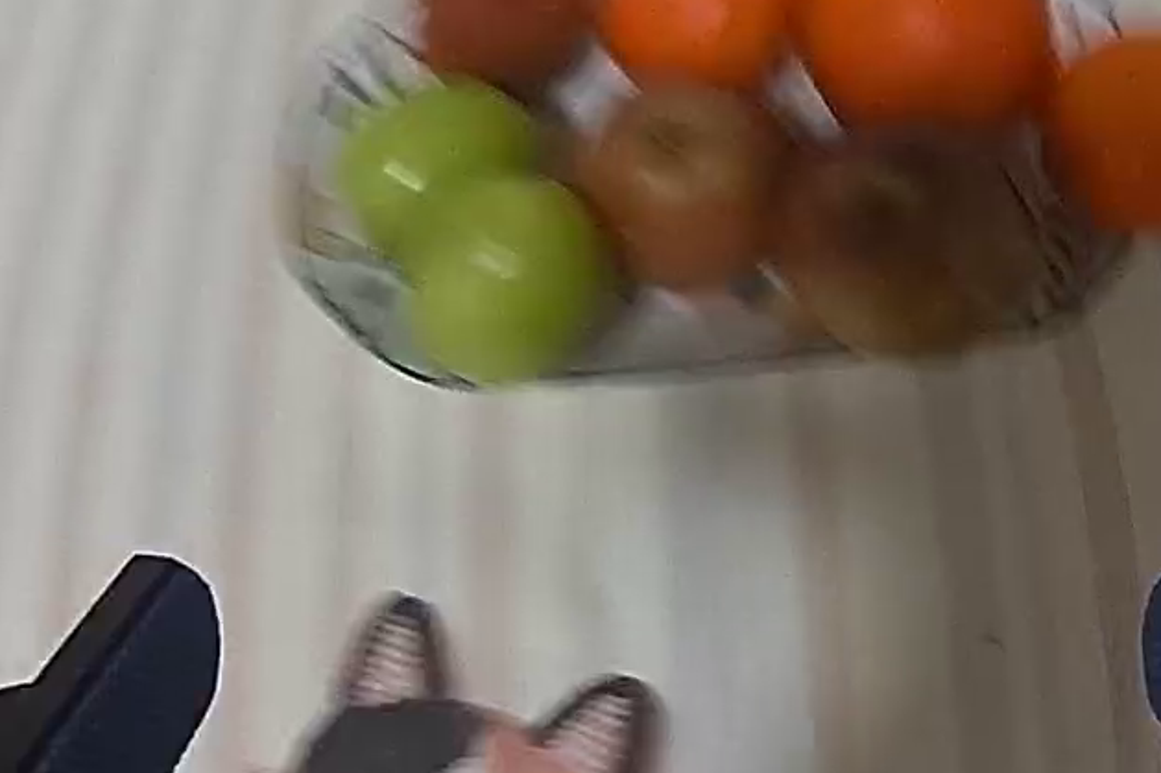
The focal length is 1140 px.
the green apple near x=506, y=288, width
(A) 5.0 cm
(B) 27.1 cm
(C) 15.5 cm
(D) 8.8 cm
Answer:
(A)
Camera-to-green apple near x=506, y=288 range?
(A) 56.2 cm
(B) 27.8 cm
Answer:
(B)
